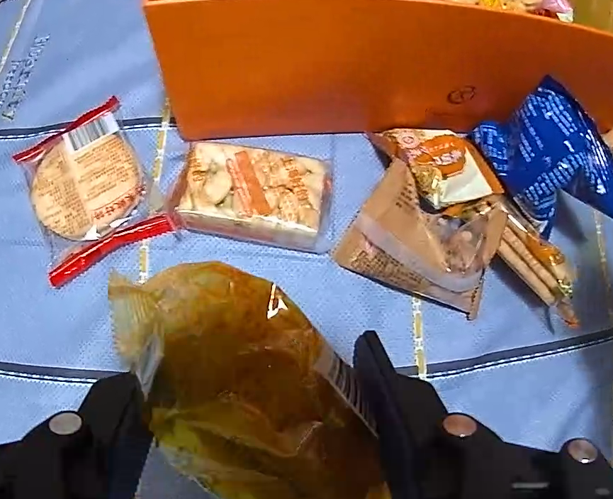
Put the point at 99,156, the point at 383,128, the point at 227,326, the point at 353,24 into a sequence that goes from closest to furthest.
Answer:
the point at 227,326
the point at 353,24
the point at 99,156
the point at 383,128

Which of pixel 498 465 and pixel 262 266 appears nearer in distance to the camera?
pixel 498 465

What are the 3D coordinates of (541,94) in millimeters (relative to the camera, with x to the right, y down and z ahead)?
(139, -87, 215)

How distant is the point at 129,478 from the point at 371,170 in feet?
0.744

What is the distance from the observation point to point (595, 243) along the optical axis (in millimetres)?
267

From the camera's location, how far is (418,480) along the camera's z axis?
7.1 cm

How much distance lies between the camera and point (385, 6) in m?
0.167

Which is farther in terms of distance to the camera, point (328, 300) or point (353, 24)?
point (328, 300)

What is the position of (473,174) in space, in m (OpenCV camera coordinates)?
(0.099, -0.043, 0.242)

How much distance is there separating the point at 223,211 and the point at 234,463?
0.493 ft

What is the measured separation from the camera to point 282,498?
0.300 feet

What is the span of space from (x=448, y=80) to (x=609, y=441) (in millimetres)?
259

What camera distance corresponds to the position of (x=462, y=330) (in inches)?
9.53

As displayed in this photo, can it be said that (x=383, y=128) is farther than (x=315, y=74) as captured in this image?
Yes

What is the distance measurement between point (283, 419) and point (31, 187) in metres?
0.231

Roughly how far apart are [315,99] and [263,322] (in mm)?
169

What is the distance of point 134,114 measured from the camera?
10.40 inches

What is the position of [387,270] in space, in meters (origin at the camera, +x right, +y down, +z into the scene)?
(0.044, 0.011, 0.231)

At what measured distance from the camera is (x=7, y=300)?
220 mm

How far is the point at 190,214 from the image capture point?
22.2cm

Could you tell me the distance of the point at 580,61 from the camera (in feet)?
0.662

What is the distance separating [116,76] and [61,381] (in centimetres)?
21.0

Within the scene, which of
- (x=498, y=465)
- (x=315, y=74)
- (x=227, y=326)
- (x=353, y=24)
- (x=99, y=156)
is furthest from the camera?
(x=99, y=156)
